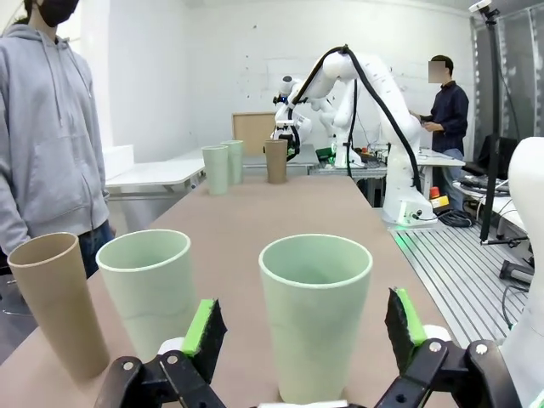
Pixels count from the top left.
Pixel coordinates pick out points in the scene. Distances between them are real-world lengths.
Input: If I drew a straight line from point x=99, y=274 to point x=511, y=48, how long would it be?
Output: around 3.97 metres
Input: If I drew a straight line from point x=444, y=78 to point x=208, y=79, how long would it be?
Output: around 2.74 metres
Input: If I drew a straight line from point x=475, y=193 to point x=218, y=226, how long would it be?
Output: around 1.01 metres
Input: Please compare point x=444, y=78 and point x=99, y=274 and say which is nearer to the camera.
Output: point x=99, y=274
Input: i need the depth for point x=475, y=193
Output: around 1.07 metres
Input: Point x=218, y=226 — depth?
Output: around 0.75 metres
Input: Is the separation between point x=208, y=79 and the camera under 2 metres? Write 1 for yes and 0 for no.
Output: 0
